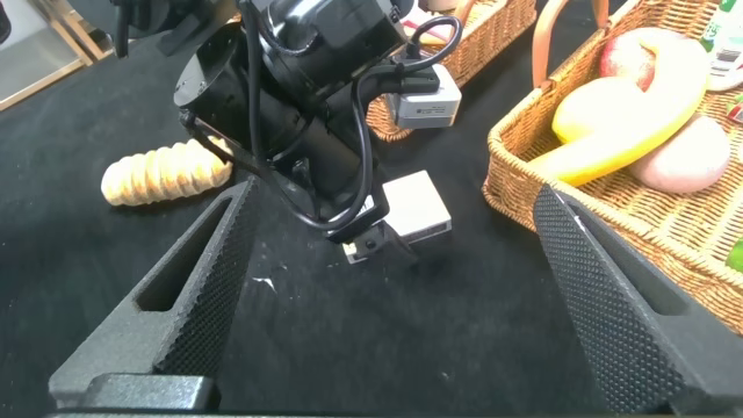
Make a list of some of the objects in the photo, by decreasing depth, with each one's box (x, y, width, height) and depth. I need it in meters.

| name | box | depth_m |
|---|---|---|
| wicker basket | [367, 0, 169, 142] | 0.415 |
| red apple | [600, 28, 84, 64] | 0.345 |
| yellow banana | [529, 37, 180, 149] | 0.302 |
| wicker basket | [484, 0, 259, 334] | 0.293 |
| pink potato | [629, 114, 102, 79] | 0.291 |
| green fruit | [726, 239, 17, 34] | 0.240 |

